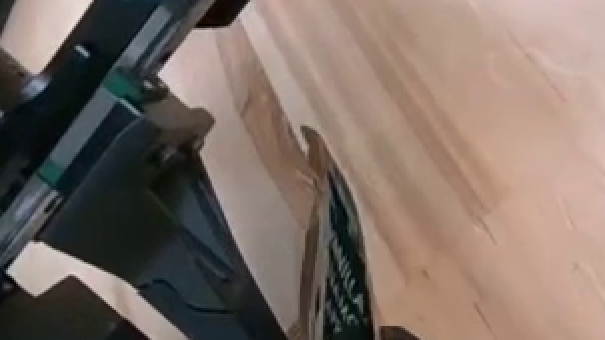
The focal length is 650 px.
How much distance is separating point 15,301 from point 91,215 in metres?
0.03

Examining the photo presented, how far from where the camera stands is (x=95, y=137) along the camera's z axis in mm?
130

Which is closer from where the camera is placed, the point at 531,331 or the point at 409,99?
the point at 531,331

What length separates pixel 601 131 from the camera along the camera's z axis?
9.6 cm

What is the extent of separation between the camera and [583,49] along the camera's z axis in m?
0.10

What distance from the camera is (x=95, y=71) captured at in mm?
129

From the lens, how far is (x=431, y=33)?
0.12 m

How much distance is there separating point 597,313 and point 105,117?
0.09 meters

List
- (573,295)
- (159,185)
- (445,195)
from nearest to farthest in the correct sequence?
(573,295) < (445,195) < (159,185)

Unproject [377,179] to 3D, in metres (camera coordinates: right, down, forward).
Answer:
(0.015, 0.002, 0.128)

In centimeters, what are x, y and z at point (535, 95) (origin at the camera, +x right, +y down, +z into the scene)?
(3.8, -1.2, 10.6)

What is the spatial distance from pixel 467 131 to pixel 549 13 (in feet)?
0.07

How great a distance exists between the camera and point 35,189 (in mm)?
133

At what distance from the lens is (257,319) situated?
0.14m

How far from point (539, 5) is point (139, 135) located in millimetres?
78

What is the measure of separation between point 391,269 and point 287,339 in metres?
0.04

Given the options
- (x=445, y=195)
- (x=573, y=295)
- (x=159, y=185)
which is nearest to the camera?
(x=573, y=295)

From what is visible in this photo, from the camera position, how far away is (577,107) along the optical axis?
10.0 cm

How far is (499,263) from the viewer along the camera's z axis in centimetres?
10.4

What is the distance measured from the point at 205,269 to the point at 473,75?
0.229 feet

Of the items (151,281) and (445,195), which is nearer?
(445,195)

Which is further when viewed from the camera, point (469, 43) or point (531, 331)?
point (469, 43)

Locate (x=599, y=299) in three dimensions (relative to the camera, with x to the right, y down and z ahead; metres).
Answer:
(0.043, 0.019, 0.090)
